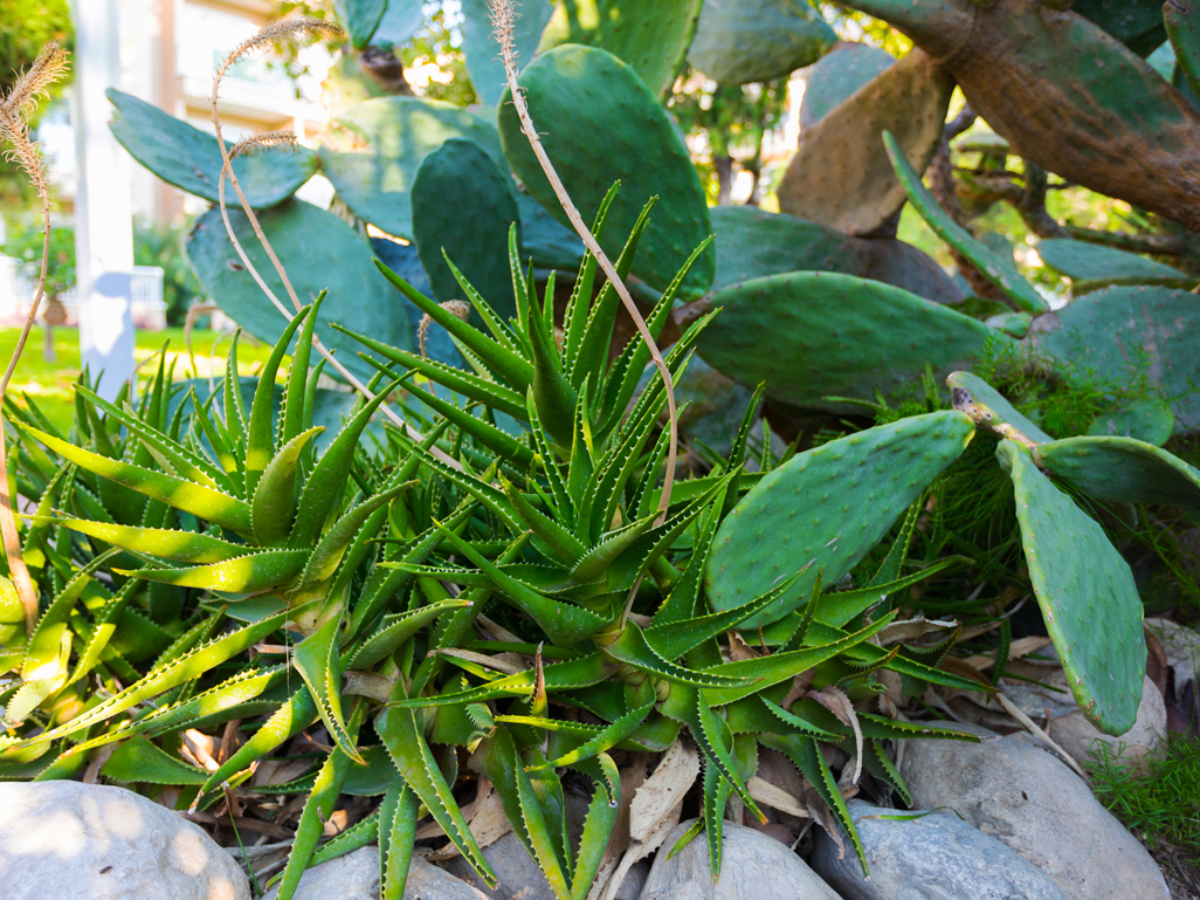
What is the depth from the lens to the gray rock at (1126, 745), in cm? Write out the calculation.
Opposite edges: (1054, 741), (1161, 692)
Actual span across the view: about 17.6 cm
Apparent span = sqrt((1161 - 1054)^2 + (741 - 692)^2) = 118 px
Focal length: about 810 px
Depth = focal length * actual span / apparent span = 810 * 17.6 / 118 = 120.8 cm
